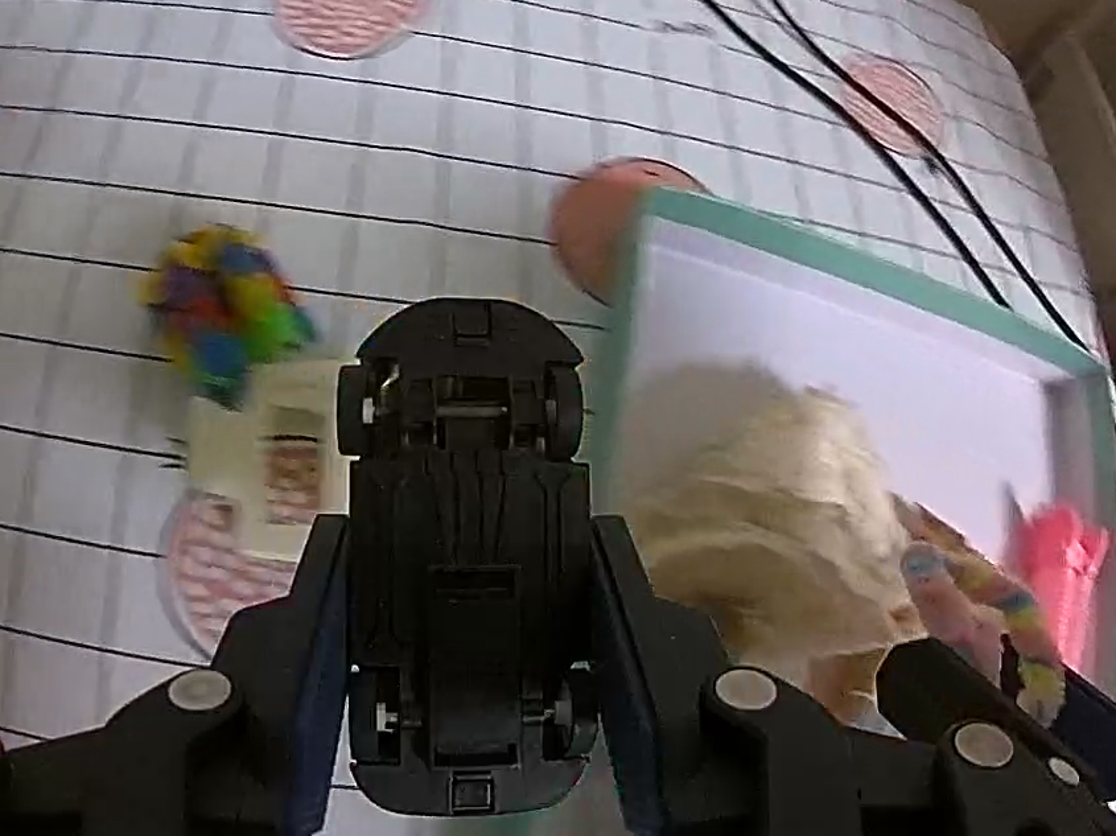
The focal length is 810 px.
Someone behind the camera has a finger on the multicoloured block toy. Should I tell them to slide it left or right to reach the black toy car? right
In the camera's image, would moving the black toy car straight to the left head it toward the multicoloured block toy? yes
Towing the multicoloured block toy and the black toy car away from the lens together, is the multicoloured block toy the trailing one? no
Scanning the photo from top to bottom, which of the black toy car or the multicoloured block toy would you reach first? the multicoloured block toy
